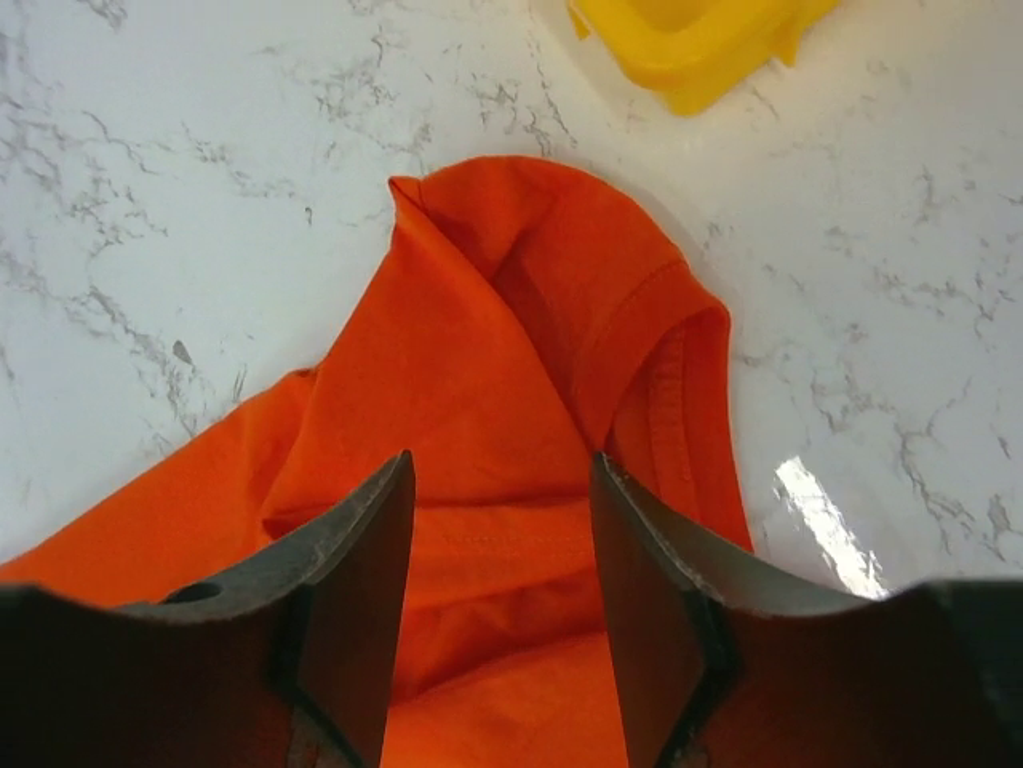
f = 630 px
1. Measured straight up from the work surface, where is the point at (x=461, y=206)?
26 mm
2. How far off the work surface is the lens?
230 mm
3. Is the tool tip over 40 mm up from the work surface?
yes
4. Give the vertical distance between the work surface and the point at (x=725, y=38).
61 mm
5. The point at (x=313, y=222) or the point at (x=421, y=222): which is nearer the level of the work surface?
the point at (x=313, y=222)
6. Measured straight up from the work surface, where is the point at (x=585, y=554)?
22 mm
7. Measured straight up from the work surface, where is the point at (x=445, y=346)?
16 mm
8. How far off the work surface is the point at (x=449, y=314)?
17 mm
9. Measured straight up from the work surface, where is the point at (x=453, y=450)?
15 mm
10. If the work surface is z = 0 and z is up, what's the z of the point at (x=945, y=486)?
0 mm
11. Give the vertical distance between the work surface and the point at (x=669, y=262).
18 mm
